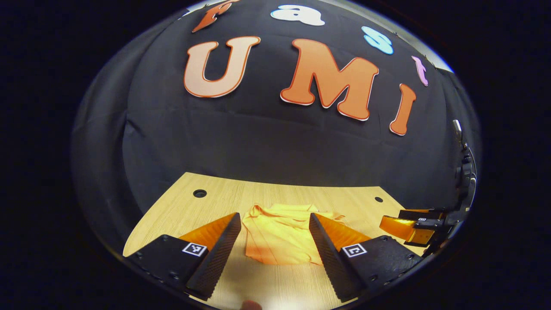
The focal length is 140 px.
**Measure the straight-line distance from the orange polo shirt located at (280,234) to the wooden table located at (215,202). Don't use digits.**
Twenty-six centimetres

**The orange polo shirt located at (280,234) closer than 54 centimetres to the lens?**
Yep

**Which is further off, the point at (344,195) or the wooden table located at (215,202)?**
The point at (344,195)

